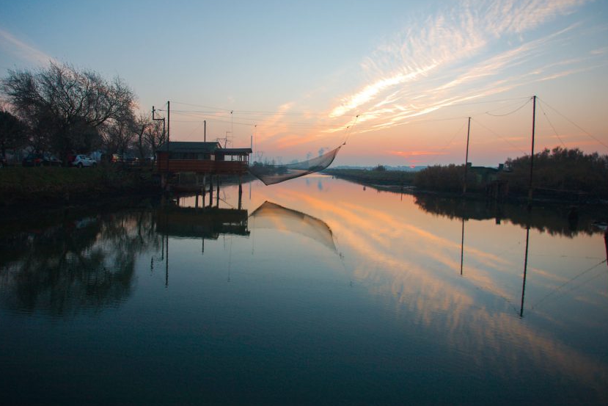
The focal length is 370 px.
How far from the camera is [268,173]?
28.1m

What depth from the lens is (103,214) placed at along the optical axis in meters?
18.6

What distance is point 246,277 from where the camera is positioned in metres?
9.04

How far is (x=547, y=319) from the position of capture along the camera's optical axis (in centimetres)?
735

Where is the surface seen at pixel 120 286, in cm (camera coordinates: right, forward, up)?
(-396, 796, -179)

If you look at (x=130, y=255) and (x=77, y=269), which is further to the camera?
(x=130, y=255)

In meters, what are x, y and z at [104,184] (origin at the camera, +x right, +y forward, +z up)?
(-13.55, 24.67, 1.25)

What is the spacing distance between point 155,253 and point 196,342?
6.22 m

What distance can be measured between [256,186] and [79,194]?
114ft

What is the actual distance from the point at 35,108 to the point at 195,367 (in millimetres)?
27352

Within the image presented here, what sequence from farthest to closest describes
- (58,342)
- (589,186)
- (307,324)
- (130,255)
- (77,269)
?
(589,186) > (130,255) > (77,269) > (307,324) > (58,342)

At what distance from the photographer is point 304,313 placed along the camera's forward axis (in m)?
6.97

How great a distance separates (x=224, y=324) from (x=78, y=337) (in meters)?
2.18

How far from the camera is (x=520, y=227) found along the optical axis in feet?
62.5

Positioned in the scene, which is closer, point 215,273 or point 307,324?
point 307,324

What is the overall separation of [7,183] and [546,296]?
2062cm

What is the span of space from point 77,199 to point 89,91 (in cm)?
982

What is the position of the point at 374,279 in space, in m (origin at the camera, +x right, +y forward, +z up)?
(1.71, 9.35, -1.85)

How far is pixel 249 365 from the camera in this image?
5034 mm

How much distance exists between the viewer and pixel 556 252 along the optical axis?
13.6m

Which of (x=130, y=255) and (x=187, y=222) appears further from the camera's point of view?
(x=187, y=222)

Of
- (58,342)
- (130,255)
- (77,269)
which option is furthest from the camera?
(130,255)

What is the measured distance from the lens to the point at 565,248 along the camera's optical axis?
14388mm
